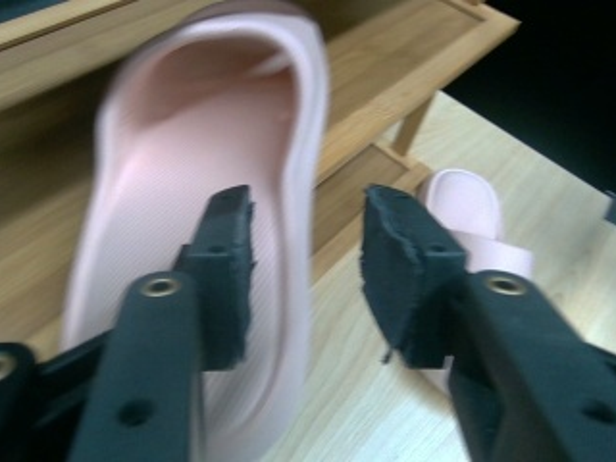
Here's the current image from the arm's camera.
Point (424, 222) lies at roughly 10 centimeters from the camera.
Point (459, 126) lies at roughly 58 centimeters from the camera.
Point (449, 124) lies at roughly 57 centimeters from the camera.
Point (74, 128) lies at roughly 22 centimeters from the camera.
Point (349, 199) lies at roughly 47 centimeters from the camera.
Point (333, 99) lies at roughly 27 centimeters from the camera.
